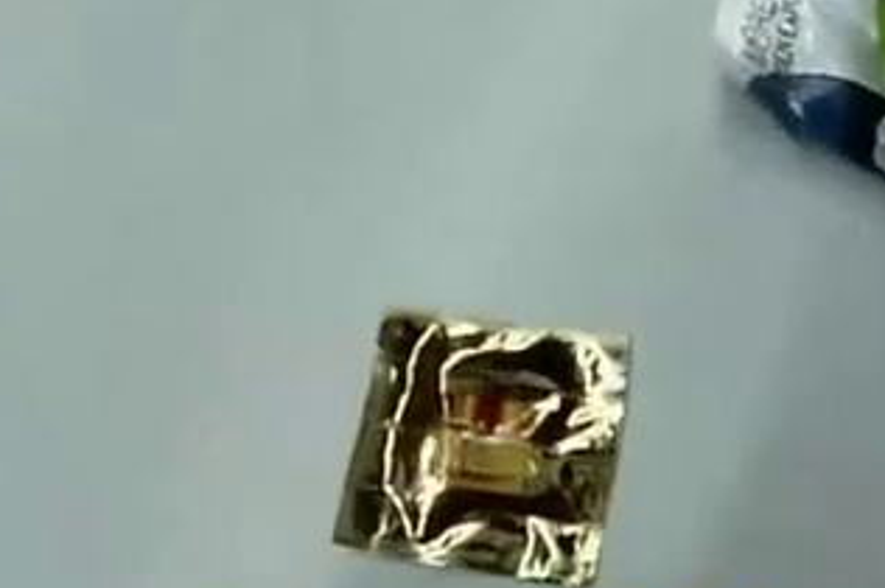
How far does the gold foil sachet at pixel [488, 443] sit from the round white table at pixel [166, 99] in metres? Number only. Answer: 0.177
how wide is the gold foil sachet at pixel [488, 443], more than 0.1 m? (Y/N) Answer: N
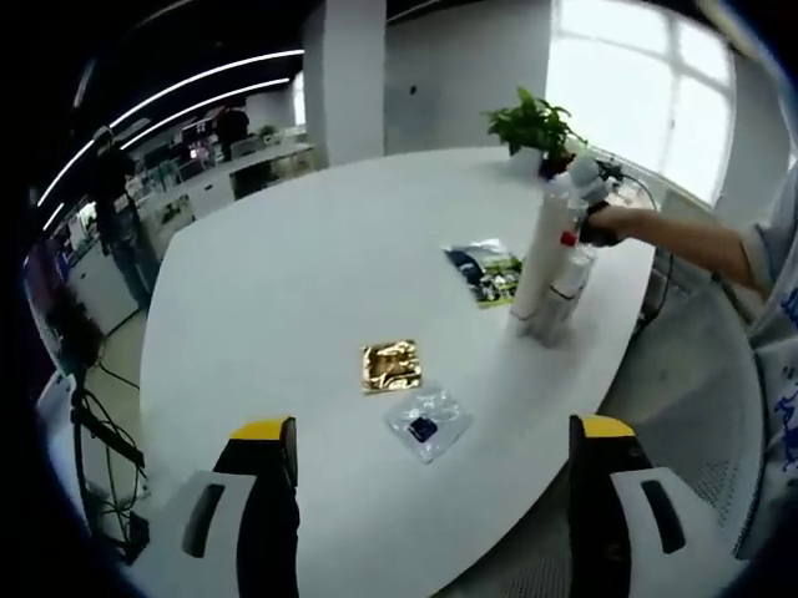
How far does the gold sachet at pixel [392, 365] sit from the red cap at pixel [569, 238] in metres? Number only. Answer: 0.240
